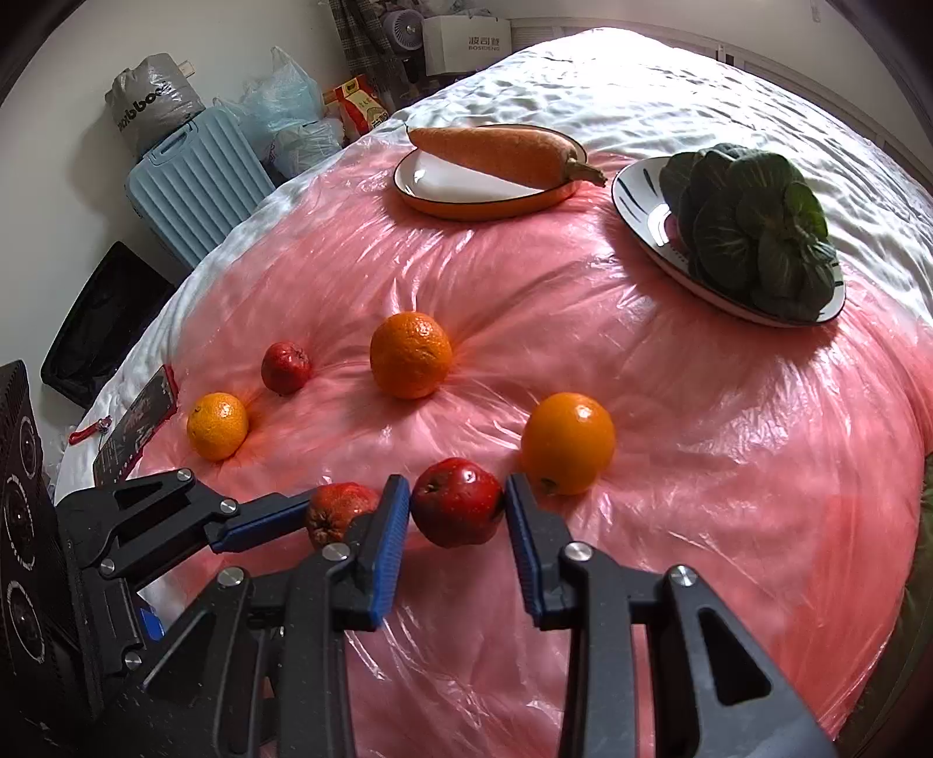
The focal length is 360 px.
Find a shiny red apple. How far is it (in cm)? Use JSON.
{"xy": [458, 509], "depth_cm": 11.0}
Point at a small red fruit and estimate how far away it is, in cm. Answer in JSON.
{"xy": [286, 368], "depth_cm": 19.4}
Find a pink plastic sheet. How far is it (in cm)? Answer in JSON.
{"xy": [700, 409], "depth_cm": 13.5}
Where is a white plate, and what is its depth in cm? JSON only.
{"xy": [647, 234], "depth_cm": 19.3}
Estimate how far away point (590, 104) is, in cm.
31.4
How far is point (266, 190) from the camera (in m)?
1.078
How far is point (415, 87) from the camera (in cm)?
127.2
